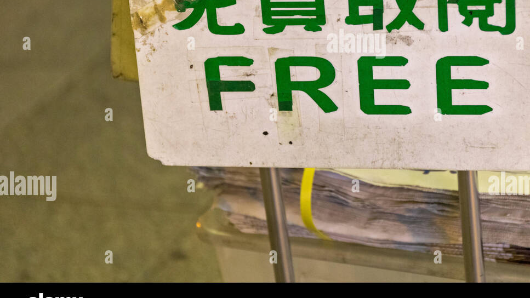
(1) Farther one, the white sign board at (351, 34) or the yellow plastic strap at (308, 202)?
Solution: The yellow plastic strap.
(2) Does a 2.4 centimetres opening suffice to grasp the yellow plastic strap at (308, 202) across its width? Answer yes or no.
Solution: Yes.
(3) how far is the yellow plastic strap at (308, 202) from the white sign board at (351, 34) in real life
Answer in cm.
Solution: 29.6 centimetres.
